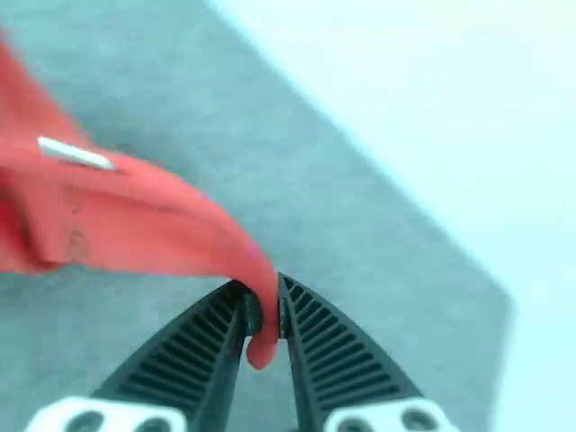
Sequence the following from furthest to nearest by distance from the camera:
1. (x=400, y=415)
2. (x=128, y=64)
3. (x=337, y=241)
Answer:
(x=337, y=241) → (x=128, y=64) → (x=400, y=415)

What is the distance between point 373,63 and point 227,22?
0.174 m

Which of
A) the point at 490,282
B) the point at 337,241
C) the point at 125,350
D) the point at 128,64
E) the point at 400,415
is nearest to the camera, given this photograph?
the point at 400,415

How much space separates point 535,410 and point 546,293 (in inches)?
6.26

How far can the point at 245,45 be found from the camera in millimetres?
457

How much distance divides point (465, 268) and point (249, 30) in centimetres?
41.4

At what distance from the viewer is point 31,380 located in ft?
0.930

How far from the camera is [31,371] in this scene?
28.5cm

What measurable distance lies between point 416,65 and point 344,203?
6.83 inches

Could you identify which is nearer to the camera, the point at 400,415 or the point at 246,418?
the point at 400,415

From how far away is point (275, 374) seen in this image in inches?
14.74

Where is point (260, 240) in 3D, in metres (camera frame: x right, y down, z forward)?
(-0.036, 0.024, 0.408)

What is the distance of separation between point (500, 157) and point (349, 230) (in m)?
0.192

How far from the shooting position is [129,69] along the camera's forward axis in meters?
0.379

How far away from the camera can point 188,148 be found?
0.389 metres

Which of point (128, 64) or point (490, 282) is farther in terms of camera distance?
point (490, 282)

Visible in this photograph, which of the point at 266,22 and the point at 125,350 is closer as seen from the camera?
the point at 125,350

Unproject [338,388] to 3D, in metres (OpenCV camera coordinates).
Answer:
(0.009, 0.036, 0.086)

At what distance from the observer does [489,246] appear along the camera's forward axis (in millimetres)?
566

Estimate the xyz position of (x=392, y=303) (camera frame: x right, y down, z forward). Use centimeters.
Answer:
(11.3, 10.2, 47.3)

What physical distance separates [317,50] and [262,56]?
0.075m

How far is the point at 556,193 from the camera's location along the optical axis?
0.468m

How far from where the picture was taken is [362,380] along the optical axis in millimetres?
88
